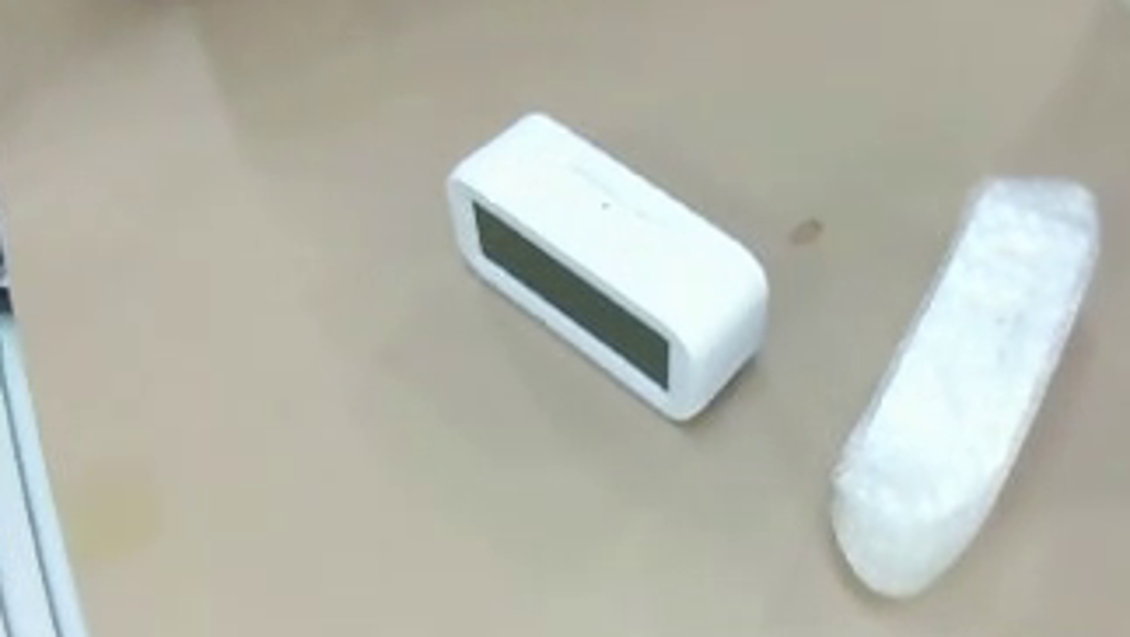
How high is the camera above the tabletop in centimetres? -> The camera is at 46.5 cm.
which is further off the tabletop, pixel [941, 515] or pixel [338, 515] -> Pixel [941, 515] is higher.
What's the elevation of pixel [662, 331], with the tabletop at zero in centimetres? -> It's 6.2 cm up.
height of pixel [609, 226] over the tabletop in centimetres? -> It's 7.0 cm up.
